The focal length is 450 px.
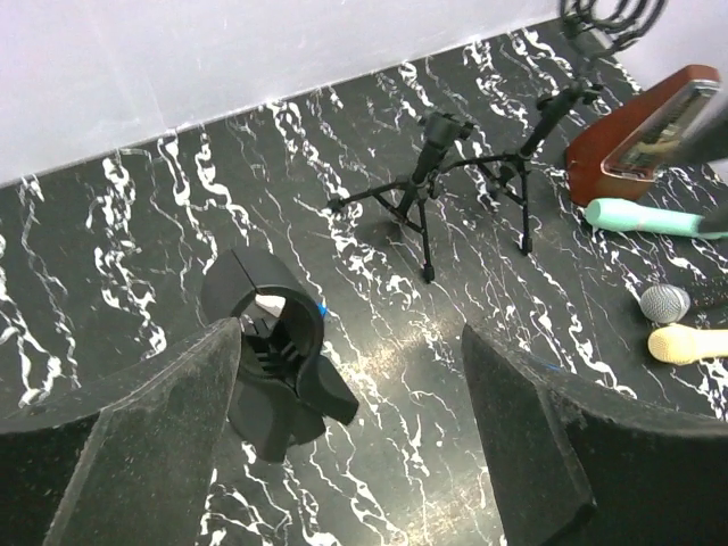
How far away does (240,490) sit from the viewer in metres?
0.451

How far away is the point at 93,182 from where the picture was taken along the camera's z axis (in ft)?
1.815

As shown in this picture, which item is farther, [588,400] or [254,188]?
[254,188]

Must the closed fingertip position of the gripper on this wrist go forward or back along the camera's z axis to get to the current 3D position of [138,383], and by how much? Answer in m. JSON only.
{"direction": "back", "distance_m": 0.061}

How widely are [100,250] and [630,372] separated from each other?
2.198 ft

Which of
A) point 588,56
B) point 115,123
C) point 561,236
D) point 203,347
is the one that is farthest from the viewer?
point 561,236

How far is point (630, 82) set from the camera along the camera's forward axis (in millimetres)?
763

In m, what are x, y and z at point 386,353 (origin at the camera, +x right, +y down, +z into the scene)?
(0.036, 0.090, 0.526)

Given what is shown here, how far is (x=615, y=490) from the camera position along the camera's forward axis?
63mm

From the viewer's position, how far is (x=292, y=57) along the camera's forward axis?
59.4 cm

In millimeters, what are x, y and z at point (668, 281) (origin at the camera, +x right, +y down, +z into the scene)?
(440, 7, 620)

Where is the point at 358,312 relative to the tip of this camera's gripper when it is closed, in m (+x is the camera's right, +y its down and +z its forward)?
(0.006, 0.025, 0.390)

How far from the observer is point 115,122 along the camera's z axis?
543 mm

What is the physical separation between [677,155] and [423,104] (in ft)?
1.429

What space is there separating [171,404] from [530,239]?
57.8 cm

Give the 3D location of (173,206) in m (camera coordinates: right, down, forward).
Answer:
(-0.228, -0.088, 0.557)

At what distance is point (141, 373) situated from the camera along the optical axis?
0.094 m

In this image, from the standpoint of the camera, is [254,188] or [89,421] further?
[254,188]

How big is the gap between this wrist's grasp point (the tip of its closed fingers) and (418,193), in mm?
376

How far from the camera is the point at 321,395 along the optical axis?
28.5 cm

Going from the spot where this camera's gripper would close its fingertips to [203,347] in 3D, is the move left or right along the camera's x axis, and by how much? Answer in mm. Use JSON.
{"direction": "left", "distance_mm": 37}

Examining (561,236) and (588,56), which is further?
(561,236)

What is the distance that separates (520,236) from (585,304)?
123mm

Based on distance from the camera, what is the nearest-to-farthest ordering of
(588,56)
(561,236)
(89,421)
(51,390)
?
(89,421)
(588,56)
(51,390)
(561,236)

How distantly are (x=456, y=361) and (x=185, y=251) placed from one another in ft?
1.153

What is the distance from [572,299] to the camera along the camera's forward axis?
1.926 feet

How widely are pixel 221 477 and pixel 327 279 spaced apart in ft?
0.808
